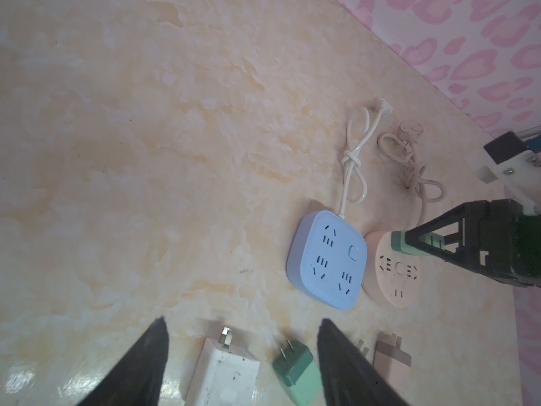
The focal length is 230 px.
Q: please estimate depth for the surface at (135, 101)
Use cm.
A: Depth: 22.2cm.
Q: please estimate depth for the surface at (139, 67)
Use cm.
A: Depth: 23.0cm.
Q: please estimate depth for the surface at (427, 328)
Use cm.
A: Depth: 41.5cm.
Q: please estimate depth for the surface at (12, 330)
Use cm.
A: Depth: 14.9cm.
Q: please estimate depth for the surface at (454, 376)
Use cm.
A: Depth: 43.1cm.
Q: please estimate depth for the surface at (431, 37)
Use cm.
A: Depth: 51.3cm.
